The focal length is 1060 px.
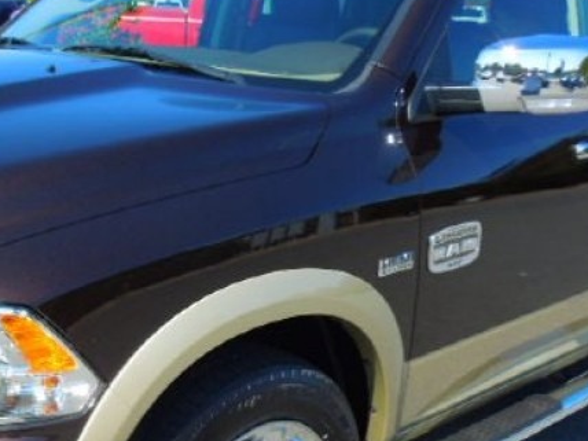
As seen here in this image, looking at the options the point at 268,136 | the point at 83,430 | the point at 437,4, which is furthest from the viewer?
the point at 437,4

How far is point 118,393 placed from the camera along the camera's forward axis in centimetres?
201

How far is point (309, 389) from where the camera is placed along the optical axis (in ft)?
8.13

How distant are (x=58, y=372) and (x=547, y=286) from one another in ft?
5.86

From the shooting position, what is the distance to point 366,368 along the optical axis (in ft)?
9.09

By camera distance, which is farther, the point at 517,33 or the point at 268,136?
the point at 517,33

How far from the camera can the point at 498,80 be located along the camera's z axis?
276 centimetres

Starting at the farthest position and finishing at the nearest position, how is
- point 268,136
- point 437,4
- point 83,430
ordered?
point 437,4 > point 268,136 > point 83,430

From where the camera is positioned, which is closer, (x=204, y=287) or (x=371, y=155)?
(x=204, y=287)

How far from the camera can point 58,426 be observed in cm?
194

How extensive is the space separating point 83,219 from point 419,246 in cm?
99

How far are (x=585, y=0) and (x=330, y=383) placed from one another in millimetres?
1747

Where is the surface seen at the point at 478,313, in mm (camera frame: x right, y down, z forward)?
(517, 265, 3001)

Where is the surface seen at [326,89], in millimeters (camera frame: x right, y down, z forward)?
(79, -325, 2729)

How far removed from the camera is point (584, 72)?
2.81 m

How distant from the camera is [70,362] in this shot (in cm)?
196

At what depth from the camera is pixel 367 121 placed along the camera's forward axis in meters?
2.64

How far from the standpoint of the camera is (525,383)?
349 centimetres

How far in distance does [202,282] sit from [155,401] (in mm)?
275

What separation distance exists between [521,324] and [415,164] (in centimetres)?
76

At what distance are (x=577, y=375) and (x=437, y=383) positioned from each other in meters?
1.13

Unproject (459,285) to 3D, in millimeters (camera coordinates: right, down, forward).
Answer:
(446, 177, 2897)

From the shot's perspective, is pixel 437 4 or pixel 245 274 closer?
pixel 245 274
